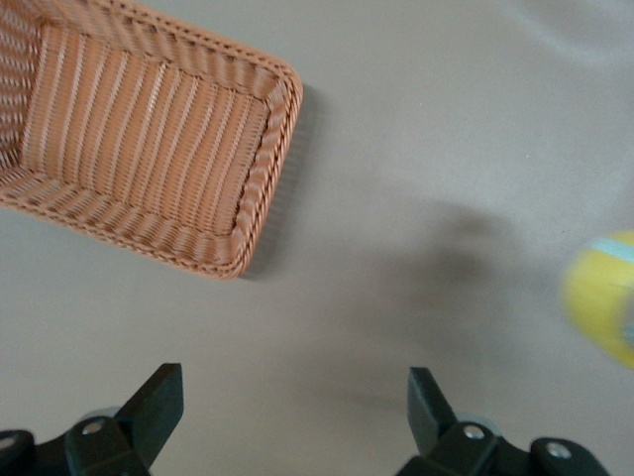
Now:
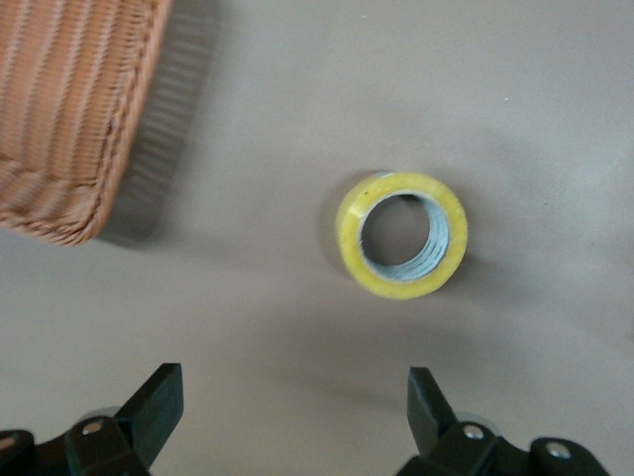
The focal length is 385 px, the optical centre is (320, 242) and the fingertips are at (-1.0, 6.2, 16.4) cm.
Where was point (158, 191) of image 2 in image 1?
[271, 236]
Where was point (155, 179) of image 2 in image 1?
[269, 227]
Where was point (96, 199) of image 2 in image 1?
[246, 247]
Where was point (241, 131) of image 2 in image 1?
[331, 189]
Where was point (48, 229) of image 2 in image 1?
[209, 270]
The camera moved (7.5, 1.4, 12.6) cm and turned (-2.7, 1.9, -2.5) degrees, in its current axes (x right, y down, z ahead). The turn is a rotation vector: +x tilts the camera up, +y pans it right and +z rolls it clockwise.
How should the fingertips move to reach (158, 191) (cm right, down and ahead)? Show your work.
Match in image 1: (271, 236)
Lens distortion: small
With the camera's turn undone = (271, 236) rotated by (2.7, -1.9, 2.5) degrees = (259, 215)
Disparity in x = 259 - 158 = 101 px
Pixels from centre = 259 - 320 = -61 px
Depth = (focal length · move right - pixels from centre · move ahead) / disparity = (385 · 7.5 - (-61) · 12.6) / 101 = (2887.5 - (-768.6)) / 101 = 3656.1 / 101 = 36.2 cm
Right of the camera = (x - centre x) · depth / focal length = (158 - 320) · 36.2 / 385 = -15.2 cm
Down from the camera = (y - centre y) · depth / focal length = (191 - 242) · 36.2 / 385 = -4.8 cm
From the fingertips = (right, down, depth) - fingertips = (-15.2, -4.8, 36.2) - (-1.0, 6.2, 16.4) = (-14.2, -11.0, 19.8) cm
If I closed now, would that point be between the fingertips? no
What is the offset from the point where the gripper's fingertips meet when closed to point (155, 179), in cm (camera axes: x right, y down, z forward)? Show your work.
Match in image 1: (269, 227)
Lens distortion: small
With the camera's turn undone = (269, 227) rotated by (2.7, -1.9, 2.5) degrees = (257, 206)
Disparity in x = 257 - 155 = 102 px
Pixels from centre = 257 - 320 = -63 px
Depth = (focal length · move right - pixels from centre · move ahead) / disparity = (385 · 7.5 - (-63) · 12.6) / 102 = (2887.5 - (-793.8)) / 102 = 3681.3 / 102 = 36.1 cm
Right of the camera = (x - centre x) · depth / focal length = (155 - 320) · 36.1 / 385 = -15.5 cm
Down from the camera = (y - centre y) · depth / focal length = (179 - 242) · 36.1 / 385 = -5.9 cm
From the fingertips = (right, down, depth) - fingertips = (-15.5, -5.9, 36.1) - (-1.0, 6.2, 16.4) = (-14.5, -12.1, 19.7) cm
If I closed now, would that point be between the fingertips? no
